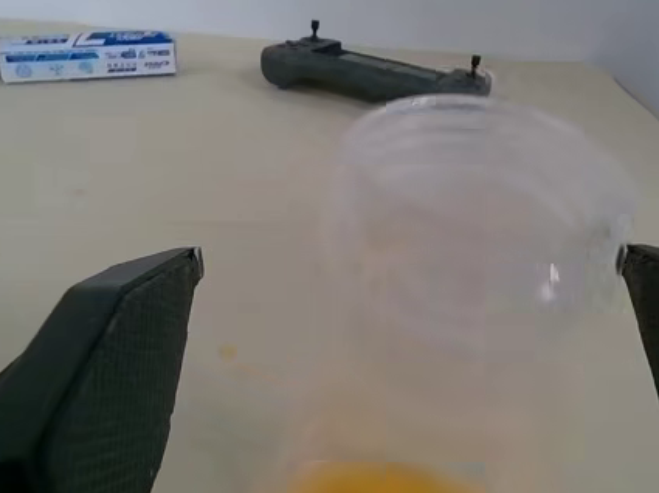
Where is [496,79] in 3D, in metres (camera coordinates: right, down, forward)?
(0.195, -0.194, 0.697)

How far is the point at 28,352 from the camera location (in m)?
0.07

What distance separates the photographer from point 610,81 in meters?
0.73

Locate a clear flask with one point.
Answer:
(472, 216)

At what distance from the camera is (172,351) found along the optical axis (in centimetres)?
9.2

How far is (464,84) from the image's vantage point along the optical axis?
1.791 feet

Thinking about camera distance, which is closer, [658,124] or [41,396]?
[41,396]

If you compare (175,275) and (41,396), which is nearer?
(41,396)

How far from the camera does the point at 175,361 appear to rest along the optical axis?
0.307 ft

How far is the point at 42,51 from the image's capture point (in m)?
0.56

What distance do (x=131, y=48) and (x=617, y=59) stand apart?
59.0cm

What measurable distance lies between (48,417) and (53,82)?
0.59 metres

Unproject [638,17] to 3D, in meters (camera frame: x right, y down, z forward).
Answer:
(0.389, -0.289, 0.736)

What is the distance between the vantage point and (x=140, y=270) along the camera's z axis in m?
0.09

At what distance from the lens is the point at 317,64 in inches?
22.87

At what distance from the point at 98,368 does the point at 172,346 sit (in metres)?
0.02
